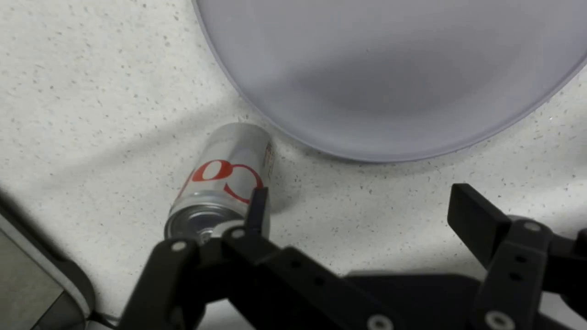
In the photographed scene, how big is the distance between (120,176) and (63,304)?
152 millimetres

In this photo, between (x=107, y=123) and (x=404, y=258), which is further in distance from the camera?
(x=404, y=258)

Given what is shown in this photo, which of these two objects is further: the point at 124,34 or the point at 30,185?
the point at 30,185

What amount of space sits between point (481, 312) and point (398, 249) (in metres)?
0.276

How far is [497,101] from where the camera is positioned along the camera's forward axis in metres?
0.241

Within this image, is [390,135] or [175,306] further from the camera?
[390,135]

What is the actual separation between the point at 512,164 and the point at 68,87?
0.359 m

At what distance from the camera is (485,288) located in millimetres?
78

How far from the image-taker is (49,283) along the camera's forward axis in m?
0.321

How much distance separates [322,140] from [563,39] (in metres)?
0.171

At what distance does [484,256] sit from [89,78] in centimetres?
27.7

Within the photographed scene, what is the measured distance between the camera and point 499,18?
0.216 meters

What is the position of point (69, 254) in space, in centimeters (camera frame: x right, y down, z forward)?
(-23.9, 9.8, 35.2)

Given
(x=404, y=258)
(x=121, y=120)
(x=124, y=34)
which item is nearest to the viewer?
(x=124, y=34)

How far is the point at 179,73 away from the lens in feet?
0.809

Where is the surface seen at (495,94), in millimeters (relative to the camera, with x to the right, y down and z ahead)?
(142, -48, 239)

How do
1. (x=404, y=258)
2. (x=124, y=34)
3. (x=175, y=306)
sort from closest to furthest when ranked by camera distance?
(x=175, y=306) → (x=124, y=34) → (x=404, y=258)

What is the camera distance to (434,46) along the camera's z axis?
0.227 meters

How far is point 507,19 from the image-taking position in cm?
21.6

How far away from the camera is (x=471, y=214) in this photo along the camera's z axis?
0.139 meters

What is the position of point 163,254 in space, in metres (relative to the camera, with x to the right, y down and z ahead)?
(-0.041, 0.029, 0.103)

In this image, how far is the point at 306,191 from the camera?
0.300 meters

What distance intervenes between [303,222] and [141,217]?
0.156 meters
